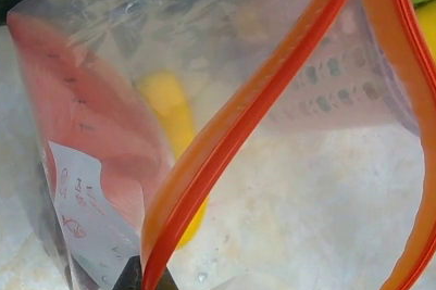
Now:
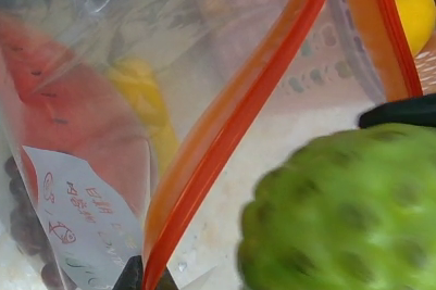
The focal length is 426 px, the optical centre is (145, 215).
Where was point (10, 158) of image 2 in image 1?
[40, 160]
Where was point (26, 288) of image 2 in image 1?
[50, 288]
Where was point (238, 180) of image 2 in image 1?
[262, 195]
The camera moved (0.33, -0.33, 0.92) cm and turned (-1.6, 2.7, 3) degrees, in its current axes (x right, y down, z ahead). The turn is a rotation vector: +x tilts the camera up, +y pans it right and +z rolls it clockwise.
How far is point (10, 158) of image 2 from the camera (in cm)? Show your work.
In image 1: (40, 160)
Lens distortion: small
With the camera's turn undone = (40, 160) rotated by (1.6, -2.7, -3) degrees = (15, 153)
Shift in x = 15 - 10 = 5 px, too small to triangulate
Depth by eye ~ 32.3 cm
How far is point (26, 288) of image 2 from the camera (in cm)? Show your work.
In image 1: (50, 288)
Lens distortion: small
With the camera's turn undone = (50, 288) rotated by (1.6, -2.7, -3) degrees = (33, 282)
Shift in x = 33 - 26 = 7 px, too small to triangulate
Depth by eye ~ 33.2 cm
